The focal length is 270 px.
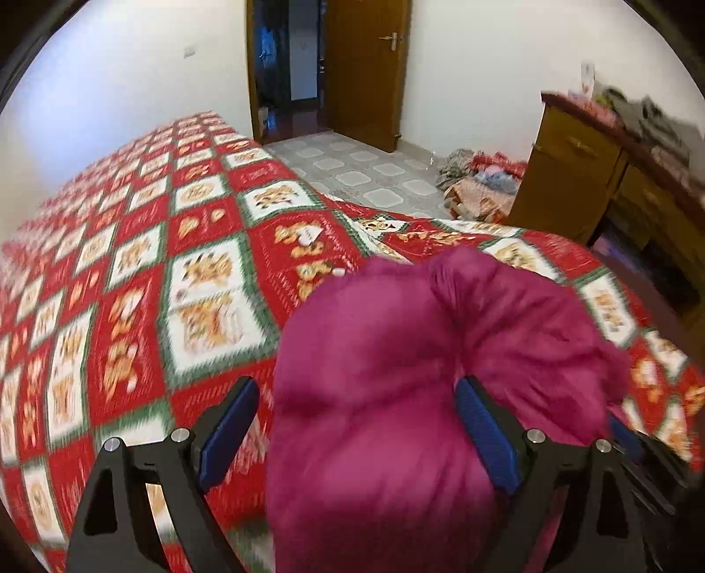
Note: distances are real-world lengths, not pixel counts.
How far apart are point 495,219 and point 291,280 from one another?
3.817 ft

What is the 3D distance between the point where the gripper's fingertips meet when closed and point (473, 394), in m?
0.06

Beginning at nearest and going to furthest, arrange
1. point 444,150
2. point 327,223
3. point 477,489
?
point 477,489, point 327,223, point 444,150

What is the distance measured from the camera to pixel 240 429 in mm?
92

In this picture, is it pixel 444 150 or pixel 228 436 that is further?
pixel 444 150

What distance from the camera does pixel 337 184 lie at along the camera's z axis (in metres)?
1.41

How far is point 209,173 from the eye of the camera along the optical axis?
0.34 metres

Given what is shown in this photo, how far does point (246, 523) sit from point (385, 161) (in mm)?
1877

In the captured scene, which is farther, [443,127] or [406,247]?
[443,127]

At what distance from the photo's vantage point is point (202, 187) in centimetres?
31.2

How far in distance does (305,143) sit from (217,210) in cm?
193.5

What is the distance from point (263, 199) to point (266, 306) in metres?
0.16

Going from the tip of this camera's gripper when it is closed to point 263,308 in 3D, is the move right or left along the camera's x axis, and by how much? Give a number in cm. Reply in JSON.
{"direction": "left", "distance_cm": 6.7}

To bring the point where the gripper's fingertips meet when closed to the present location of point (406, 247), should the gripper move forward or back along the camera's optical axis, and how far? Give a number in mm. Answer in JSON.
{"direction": "forward", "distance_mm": 112}

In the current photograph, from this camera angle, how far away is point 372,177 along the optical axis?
1.47 m

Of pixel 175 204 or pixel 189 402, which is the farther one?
pixel 175 204

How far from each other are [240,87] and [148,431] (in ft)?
6.88

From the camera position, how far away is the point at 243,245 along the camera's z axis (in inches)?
9.19

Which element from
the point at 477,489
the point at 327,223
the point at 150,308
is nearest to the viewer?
the point at 477,489

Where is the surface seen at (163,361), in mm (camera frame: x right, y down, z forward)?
(-141, 41, 161)

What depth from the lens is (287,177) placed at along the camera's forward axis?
31.6cm

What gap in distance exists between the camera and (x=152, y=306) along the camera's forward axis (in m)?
0.19

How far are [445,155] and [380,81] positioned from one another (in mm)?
797

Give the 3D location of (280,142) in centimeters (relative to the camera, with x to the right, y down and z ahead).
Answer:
(-61.0, -129.5, 185.3)

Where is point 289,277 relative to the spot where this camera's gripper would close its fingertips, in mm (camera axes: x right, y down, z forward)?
(-53, -57, 80)

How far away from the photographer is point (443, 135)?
1.55 m

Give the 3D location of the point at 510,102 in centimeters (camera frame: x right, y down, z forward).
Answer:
(83.9, -110.0, 101.4)
